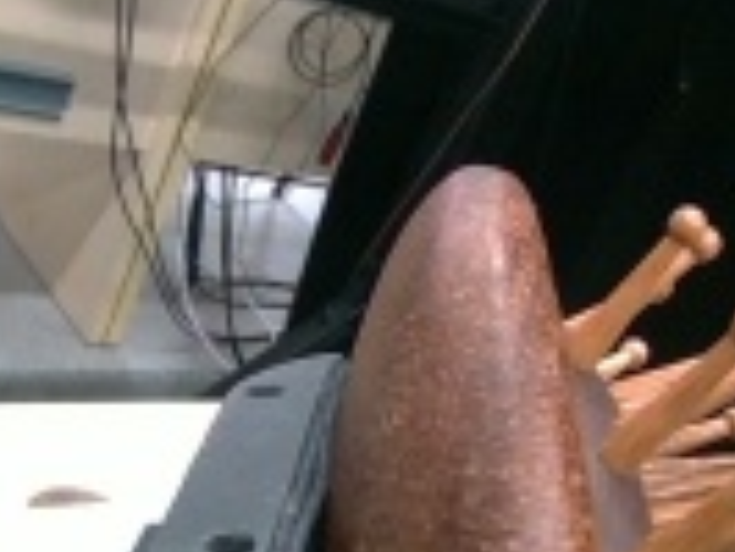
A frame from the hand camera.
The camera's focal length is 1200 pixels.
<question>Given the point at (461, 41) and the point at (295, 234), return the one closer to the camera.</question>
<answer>point at (461, 41)</answer>
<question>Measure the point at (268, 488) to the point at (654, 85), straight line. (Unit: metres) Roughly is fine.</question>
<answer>1.5</answer>
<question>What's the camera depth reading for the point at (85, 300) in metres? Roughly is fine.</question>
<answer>1.8</answer>
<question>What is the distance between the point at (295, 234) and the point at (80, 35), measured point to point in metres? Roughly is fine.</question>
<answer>0.7</answer>
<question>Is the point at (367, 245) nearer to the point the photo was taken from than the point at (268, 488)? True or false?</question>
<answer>False.</answer>
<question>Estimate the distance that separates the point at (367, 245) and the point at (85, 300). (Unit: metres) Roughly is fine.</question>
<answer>0.5</answer>
